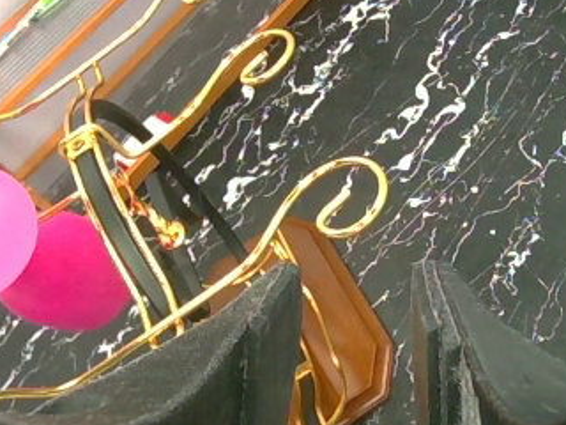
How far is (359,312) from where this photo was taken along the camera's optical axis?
582 mm

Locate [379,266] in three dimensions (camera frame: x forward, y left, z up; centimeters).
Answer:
(61.2, -8.6, -4.8)

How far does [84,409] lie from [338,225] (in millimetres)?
588

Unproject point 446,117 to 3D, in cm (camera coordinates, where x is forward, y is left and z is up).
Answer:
(66.5, -16.0, 9.3)

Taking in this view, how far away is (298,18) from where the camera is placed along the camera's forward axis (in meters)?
0.853

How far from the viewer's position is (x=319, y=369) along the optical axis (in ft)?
1.852

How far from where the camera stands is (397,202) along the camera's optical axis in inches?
25.16

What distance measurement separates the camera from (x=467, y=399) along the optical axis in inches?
3.38

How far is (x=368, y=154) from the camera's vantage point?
2.254 feet

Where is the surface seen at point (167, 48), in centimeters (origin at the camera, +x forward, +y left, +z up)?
(93.8, 14.8, 21.4)

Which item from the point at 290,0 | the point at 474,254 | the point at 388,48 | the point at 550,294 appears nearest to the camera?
the point at 550,294

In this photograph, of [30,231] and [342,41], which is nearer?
[30,231]

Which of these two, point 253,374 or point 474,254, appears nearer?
point 253,374

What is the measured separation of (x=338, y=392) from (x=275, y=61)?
1.404ft

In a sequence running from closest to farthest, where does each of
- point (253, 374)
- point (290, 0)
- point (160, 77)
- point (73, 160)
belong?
point (253, 374)
point (73, 160)
point (290, 0)
point (160, 77)

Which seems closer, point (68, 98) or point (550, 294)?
point (550, 294)

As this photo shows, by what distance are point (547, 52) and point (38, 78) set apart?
1.656ft

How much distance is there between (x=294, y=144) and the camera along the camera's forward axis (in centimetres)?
74.2

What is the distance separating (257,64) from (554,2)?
1.105 feet

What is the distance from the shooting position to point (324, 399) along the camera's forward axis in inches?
21.67

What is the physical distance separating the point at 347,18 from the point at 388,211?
0.286 meters

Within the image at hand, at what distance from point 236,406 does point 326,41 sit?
74.8 cm

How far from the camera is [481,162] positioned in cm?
61.8
